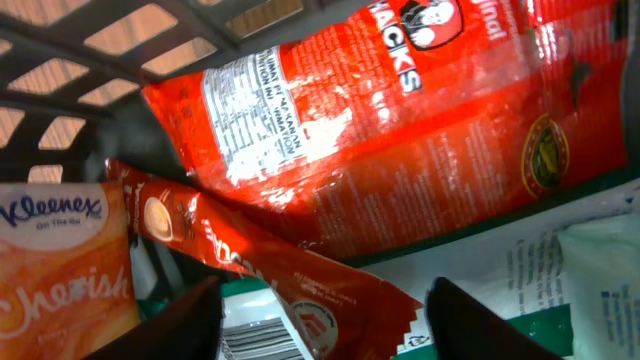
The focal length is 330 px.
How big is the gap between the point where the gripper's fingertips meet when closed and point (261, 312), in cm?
3.5

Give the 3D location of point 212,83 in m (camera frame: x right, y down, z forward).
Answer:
(-0.039, -0.034, 0.114)

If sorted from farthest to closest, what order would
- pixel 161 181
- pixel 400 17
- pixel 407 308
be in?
pixel 161 181 → pixel 400 17 → pixel 407 308

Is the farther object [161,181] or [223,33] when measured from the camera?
[161,181]

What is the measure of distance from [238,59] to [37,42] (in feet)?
0.181

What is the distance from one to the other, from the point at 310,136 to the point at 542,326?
110 mm

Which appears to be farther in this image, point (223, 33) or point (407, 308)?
point (223, 33)

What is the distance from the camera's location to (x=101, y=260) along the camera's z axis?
12.1cm

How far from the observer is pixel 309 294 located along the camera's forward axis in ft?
0.264

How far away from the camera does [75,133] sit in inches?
5.39

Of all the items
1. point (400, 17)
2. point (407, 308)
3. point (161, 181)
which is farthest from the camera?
point (161, 181)

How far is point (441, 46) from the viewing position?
94 millimetres

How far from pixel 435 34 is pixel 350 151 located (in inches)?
1.65

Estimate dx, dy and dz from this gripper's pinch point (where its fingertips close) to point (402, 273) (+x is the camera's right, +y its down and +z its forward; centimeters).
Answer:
(2.7, -0.4, 1.0)

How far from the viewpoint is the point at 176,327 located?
0.231 feet

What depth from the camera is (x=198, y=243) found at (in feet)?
0.397

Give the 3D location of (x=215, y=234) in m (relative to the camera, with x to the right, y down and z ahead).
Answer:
(-0.036, 0.018, 0.108)

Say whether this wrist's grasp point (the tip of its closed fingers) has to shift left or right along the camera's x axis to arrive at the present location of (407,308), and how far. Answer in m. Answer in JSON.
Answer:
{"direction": "right", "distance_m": 0.020}

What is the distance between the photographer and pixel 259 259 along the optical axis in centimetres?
9.1

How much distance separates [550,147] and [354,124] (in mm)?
65

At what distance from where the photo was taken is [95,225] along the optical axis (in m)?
0.122

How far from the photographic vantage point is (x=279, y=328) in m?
0.119

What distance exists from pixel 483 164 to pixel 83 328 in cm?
14.4

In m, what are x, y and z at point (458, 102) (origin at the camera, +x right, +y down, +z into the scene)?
(0.040, -0.023, 0.095)

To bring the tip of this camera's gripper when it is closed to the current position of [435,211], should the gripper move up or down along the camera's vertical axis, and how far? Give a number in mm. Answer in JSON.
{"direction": "up", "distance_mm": 24}

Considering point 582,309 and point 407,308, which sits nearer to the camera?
point 407,308

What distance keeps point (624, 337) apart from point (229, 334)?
0.126 m
